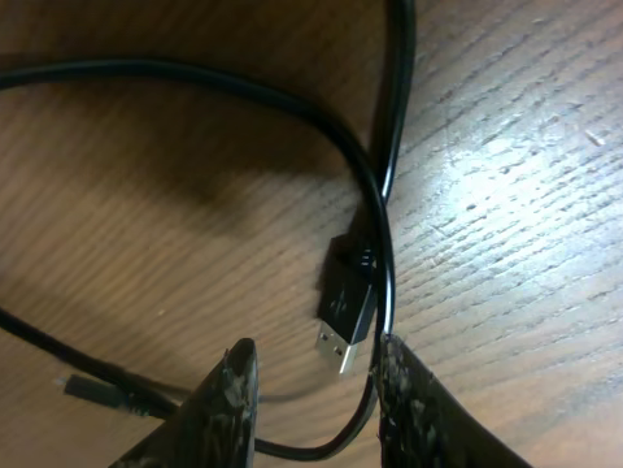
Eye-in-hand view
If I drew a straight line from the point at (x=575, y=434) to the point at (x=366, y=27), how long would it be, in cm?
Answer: 15.1 centimeters
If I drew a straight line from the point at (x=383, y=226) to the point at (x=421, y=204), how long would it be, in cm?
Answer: 1.2 centimeters
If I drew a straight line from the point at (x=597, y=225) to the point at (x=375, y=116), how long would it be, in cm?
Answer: 6.1 centimeters
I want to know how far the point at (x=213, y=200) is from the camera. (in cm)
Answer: 11.2 centimeters
